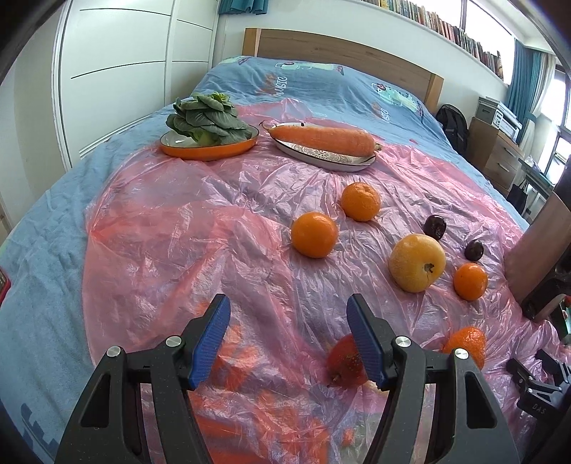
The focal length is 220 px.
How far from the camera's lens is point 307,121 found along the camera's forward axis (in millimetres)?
449

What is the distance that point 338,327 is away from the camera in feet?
0.429

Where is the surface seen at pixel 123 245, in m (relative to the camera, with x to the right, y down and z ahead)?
(-0.125, 0.003, 0.135)

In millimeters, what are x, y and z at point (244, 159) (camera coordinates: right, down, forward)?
(-56, -109, 276)

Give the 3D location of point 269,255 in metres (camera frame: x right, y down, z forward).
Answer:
(-0.012, 0.010, 0.157)

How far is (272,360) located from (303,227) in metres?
0.099

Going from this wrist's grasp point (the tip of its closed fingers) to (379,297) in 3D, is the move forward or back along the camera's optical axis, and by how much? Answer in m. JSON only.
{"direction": "forward", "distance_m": 0.021}

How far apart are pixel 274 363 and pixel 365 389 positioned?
0.058m

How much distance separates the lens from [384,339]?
0.075m

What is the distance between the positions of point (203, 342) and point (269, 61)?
136.5 centimetres

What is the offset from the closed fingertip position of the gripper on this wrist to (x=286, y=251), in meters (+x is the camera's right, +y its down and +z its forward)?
(0.000, -0.026, 0.037)

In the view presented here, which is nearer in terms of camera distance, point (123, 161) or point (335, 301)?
point (335, 301)

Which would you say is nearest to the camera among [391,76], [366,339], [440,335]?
[366,339]

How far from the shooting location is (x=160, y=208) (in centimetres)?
17.1

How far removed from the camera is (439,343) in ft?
0.416

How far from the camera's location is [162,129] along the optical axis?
36.0 centimetres

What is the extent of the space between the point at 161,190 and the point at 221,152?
11.3 centimetres

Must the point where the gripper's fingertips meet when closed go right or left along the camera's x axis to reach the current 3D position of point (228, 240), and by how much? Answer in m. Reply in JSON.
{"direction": "left", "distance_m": 0.041}

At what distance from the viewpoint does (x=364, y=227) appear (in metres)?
0.212

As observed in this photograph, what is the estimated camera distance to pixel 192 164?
0.246m

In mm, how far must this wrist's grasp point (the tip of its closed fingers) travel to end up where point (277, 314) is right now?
12

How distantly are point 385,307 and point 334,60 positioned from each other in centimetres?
169.3

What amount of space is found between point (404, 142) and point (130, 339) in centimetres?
75.3

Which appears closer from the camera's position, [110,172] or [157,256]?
[157,256]

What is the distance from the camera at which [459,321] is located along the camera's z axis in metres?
0.143

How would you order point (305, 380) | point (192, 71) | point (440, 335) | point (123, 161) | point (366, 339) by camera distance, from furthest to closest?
point (192, 71) → point (123, 161) → point (440, 335) → point (305, 380) → point (366, 339)

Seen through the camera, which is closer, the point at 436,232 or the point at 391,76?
the point at 436,232
